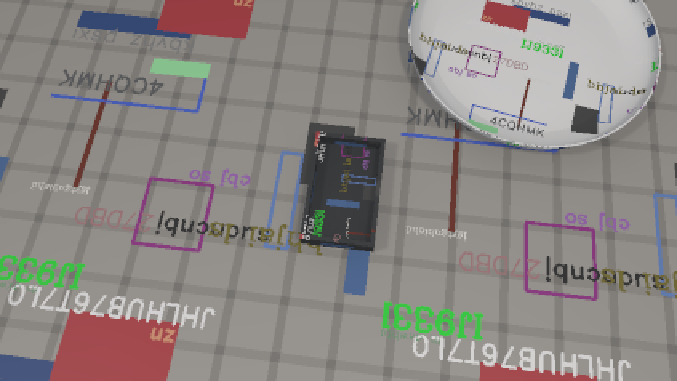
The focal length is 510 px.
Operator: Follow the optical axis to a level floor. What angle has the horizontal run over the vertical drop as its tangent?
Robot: about 21°
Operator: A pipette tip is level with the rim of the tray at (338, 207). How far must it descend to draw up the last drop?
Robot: about 0.010 meters
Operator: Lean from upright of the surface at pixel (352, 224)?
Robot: about 90°
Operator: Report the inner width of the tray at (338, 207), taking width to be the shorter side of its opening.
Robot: about 0.043 meters
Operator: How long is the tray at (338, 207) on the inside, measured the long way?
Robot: about 0.073 meters
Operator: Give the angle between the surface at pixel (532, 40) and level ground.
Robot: about 0°
